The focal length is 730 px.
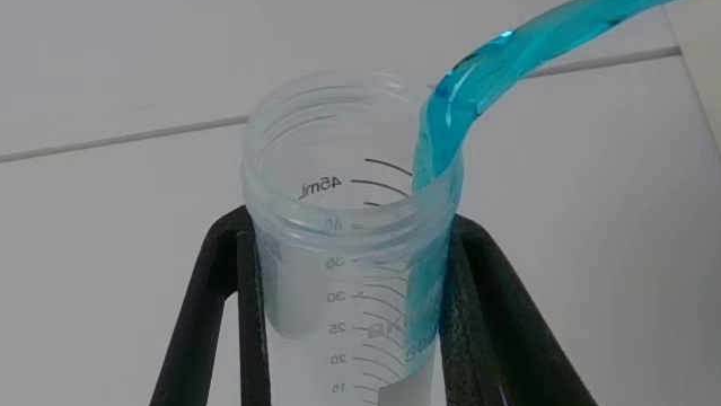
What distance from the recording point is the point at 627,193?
0.380 metres

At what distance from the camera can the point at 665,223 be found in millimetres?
371

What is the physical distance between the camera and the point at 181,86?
428 millimetres

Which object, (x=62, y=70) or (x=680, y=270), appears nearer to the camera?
(x=680, y=270)

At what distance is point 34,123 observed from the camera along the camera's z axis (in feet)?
1.384

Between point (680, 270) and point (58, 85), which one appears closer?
point (680, 270)

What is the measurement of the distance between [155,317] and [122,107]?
0.133 meters

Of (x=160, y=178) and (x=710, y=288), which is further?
(x=160, y=178)

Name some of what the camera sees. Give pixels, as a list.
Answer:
- clear test tube (352, 310)

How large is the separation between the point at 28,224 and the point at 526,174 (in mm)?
272

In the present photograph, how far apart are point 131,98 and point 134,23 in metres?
0.056

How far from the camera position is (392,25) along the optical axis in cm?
44.2

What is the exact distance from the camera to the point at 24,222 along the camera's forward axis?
39.4 cm

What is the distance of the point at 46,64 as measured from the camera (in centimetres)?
44.0

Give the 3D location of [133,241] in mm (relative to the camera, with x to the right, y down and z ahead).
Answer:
(-124, 21, 387)

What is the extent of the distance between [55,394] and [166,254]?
3.60 inches

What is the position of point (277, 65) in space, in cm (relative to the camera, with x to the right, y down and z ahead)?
(-5.0, -7.9, 43.1)

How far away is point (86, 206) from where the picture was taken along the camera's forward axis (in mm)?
397
